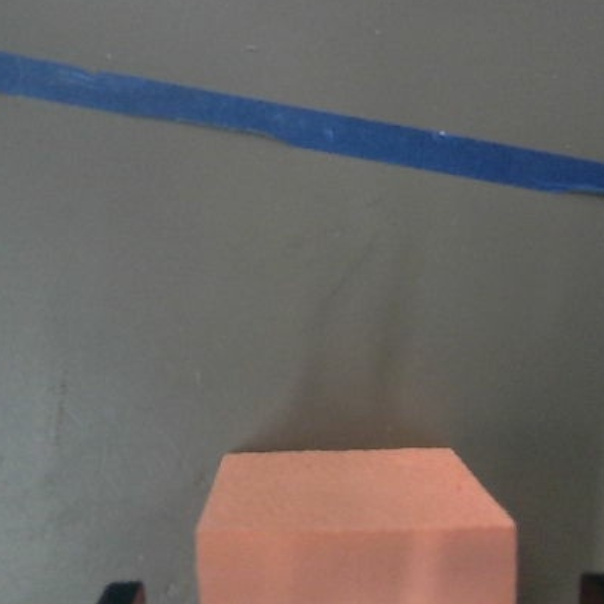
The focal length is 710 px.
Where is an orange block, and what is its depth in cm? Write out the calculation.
Position in the image: (357, 569)
Edges: (198, 576), (515, 576)
Span in pixels = 515 - 198 = 317 px
Real span ≈ 5.9 cm
Distance from the camera = focal length · real span / span in pixels = 710 · 5.9 / 317 = 13.2 cm
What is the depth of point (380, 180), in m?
0.181
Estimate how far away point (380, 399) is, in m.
0.187
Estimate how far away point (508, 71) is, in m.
0.179
